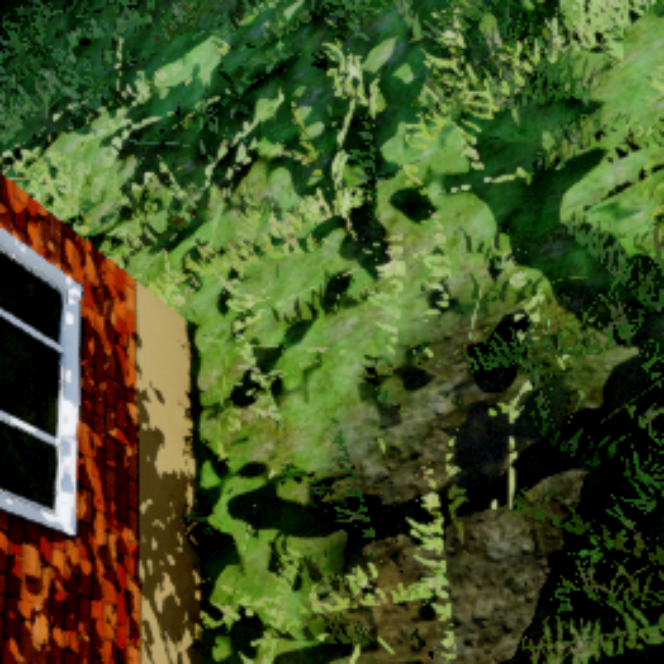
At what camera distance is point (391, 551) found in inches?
220

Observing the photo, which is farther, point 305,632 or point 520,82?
point 520,82

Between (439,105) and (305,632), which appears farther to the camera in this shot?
(439,105)

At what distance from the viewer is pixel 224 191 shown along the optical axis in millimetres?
7916

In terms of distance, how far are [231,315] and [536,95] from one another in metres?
2.89

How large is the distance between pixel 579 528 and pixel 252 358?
2975mm

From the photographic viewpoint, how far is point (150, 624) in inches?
211

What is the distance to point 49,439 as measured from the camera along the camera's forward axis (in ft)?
16.7

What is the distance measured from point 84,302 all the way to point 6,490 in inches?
73.6

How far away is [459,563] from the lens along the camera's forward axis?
5.34 metres

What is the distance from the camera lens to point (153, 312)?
6944 mm

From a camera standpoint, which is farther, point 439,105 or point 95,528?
point 439,105

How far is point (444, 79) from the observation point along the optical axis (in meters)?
7.20

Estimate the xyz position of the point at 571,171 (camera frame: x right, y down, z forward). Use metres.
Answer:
(1.64, -1.08, 6.39)

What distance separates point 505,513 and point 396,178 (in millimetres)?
3023

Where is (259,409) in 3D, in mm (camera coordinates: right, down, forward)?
(-593, 636, 6437)

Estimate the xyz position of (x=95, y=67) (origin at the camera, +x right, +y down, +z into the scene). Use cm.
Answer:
(-293, -316, 1012)

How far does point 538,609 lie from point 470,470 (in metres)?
1.03

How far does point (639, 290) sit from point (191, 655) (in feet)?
12.9

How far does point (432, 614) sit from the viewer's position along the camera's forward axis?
207 inches

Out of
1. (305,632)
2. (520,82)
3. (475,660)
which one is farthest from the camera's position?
(520,82)

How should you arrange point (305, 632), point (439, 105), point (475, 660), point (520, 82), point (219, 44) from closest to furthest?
point (475, 660), point (305, 632), point (520, 82), point (439, 105), point (219, 44)

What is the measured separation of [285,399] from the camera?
21.6 feet
